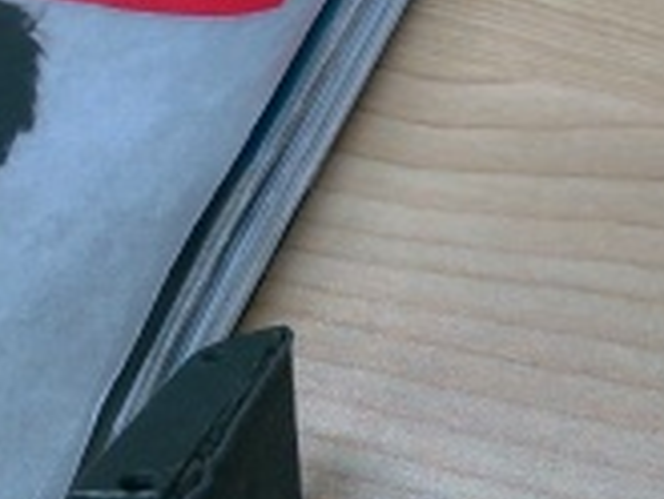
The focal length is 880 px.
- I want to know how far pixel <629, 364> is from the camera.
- Around 11.0 centimeters.
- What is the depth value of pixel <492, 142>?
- Around 13.6 centimeters.
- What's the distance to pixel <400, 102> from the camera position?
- Around 14.3 centimeters.
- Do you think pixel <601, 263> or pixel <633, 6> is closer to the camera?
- Pixel <601, 263>.
